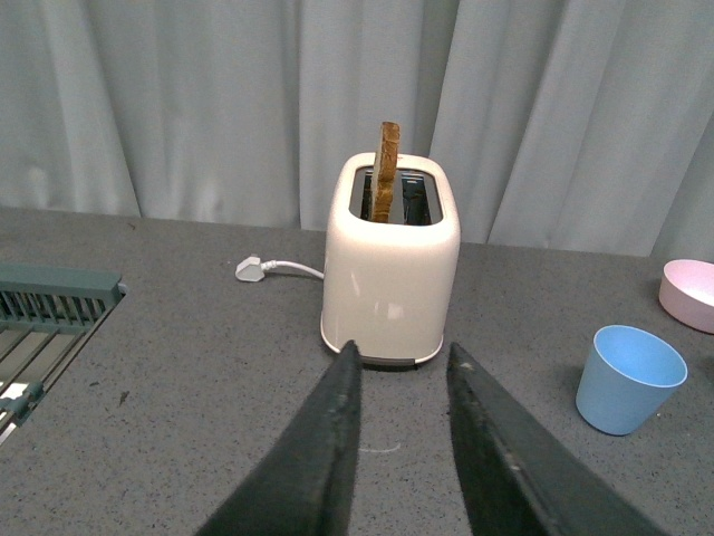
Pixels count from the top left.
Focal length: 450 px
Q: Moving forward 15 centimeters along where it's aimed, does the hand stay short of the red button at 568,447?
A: I don't see the red button anywhere in the frame.
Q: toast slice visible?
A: Yes
